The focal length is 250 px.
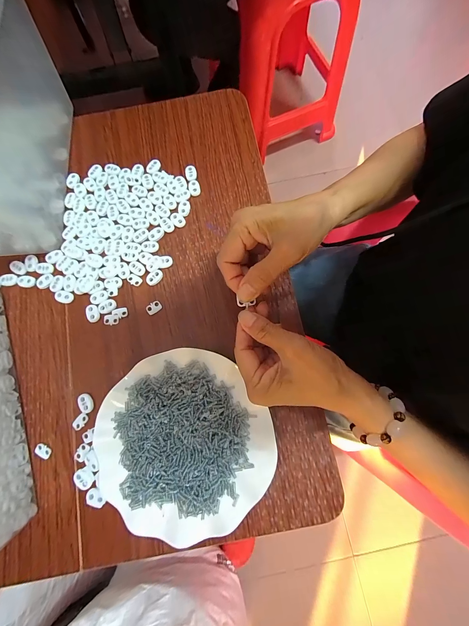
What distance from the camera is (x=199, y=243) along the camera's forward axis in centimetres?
34.0

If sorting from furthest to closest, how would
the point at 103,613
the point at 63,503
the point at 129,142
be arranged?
the point at 103,613
the point at 129,142
the point at 63,503

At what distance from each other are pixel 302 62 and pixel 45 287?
4.173 ft

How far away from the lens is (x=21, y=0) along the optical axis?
273 millimetres

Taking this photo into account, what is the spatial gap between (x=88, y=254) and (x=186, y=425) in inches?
9.76

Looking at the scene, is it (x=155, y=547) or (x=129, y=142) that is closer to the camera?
(x=155, y=547)

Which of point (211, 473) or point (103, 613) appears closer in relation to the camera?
point (211, 473)

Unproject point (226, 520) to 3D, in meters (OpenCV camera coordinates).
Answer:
(-0.008, 0.205, 0.251)

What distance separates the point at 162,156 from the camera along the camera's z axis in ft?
1.202

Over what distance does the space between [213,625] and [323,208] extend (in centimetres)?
68.7

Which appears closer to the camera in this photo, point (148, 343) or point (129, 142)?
point (148, 343)

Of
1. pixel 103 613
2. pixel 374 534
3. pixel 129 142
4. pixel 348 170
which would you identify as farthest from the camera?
pixel 348 170

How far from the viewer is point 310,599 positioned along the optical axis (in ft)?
2.428

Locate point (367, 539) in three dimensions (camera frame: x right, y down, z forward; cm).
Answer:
(36.7, 62.2, 70.0)

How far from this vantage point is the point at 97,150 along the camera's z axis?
36.9 cm

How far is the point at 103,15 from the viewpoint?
374 millimetres

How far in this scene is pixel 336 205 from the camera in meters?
0.232

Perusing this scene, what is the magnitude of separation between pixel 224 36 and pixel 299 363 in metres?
0.889

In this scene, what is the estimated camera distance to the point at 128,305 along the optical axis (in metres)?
0.324

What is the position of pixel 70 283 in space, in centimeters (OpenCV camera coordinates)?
(-21.1, -3.9, 32.7)

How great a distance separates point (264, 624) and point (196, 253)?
1.021 meters

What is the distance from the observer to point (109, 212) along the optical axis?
1.134 feet

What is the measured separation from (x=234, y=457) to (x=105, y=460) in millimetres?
138
